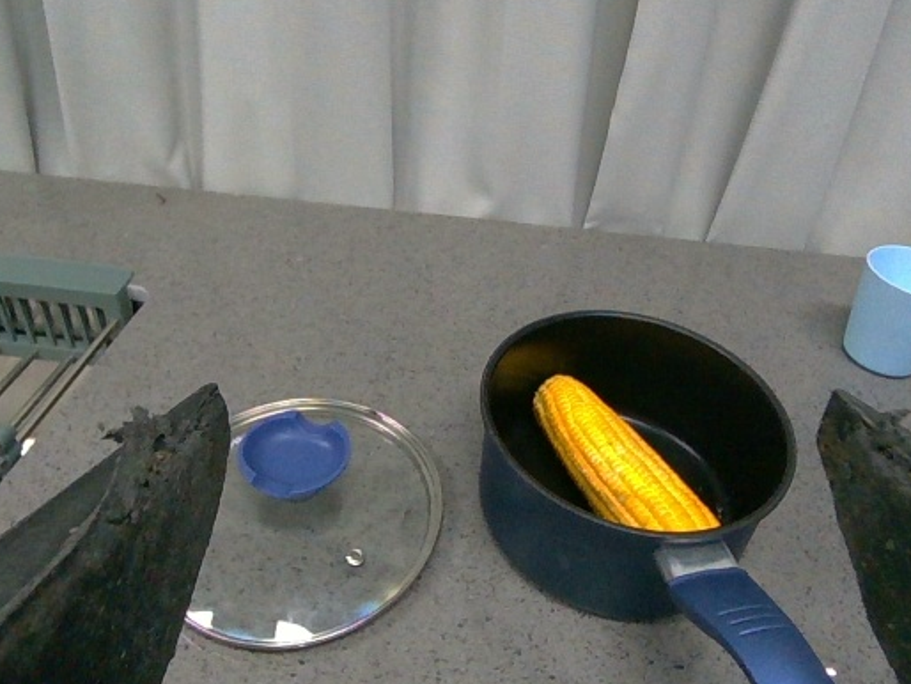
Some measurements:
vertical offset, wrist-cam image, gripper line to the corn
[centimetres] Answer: Estimate: 21.0 cm down.
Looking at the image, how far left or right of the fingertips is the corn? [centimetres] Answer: It's 8.2 cm to the right.
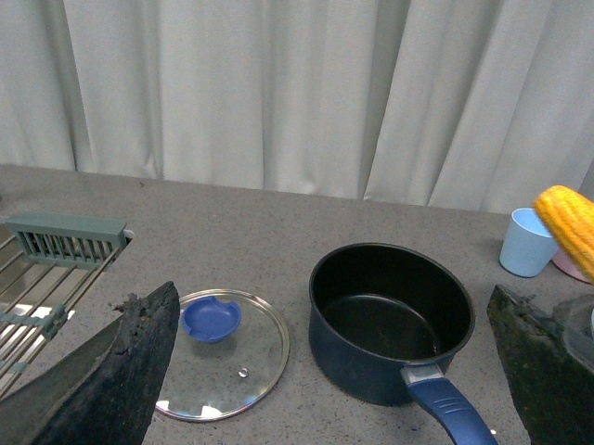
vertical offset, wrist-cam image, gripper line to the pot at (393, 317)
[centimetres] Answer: Estimate: 25.9 cm down.
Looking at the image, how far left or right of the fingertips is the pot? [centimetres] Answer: It's 11.0 cm to the right.
